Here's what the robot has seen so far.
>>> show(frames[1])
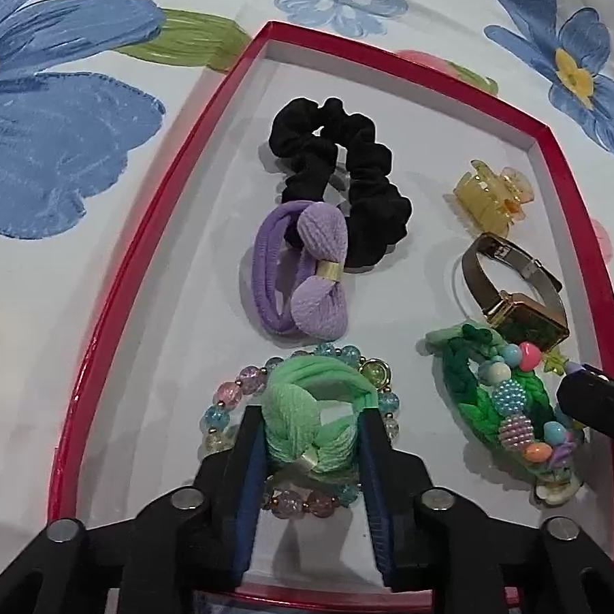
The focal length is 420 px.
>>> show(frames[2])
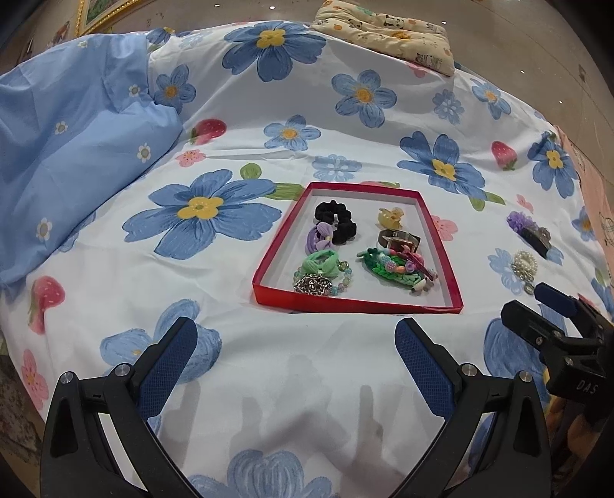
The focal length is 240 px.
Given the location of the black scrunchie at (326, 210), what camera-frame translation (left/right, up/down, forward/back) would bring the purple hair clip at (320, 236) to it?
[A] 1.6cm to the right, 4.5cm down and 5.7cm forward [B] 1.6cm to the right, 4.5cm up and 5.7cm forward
B
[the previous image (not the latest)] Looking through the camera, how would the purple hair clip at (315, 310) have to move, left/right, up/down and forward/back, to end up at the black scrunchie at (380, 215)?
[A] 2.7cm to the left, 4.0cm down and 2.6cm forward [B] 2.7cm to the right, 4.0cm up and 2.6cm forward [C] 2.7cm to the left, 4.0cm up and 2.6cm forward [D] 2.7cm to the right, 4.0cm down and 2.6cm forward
B
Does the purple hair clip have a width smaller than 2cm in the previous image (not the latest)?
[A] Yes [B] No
B
